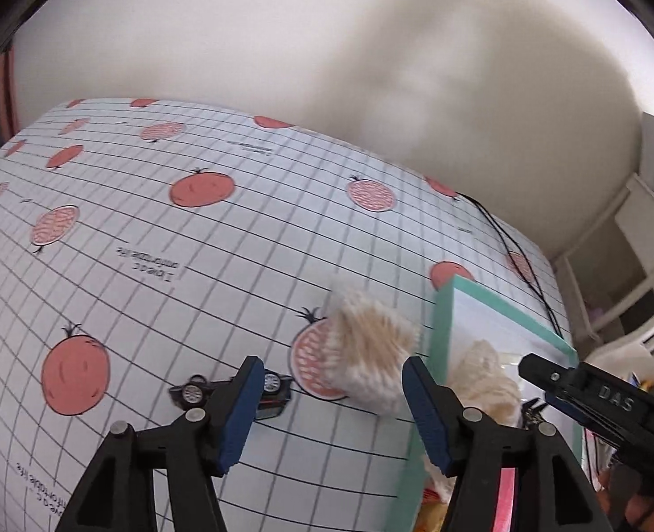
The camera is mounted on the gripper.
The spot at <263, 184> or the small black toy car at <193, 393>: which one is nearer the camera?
small black toy car at <193, 393>
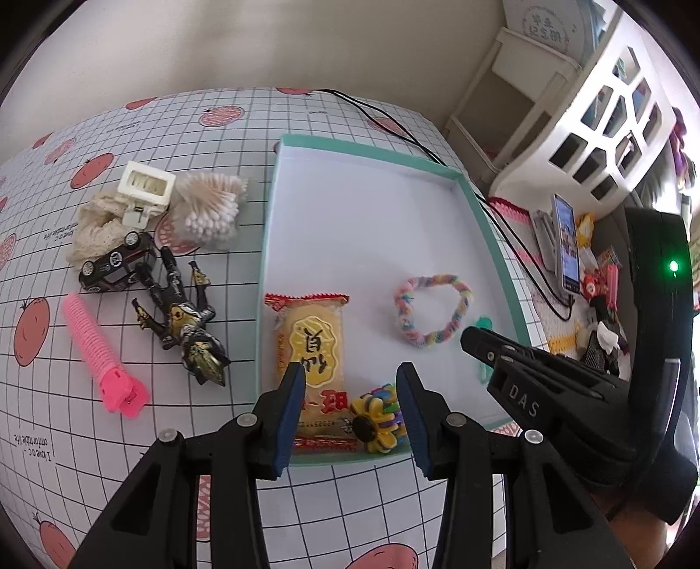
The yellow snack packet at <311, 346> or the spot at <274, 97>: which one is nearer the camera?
yellow snack packet at <311, 346>
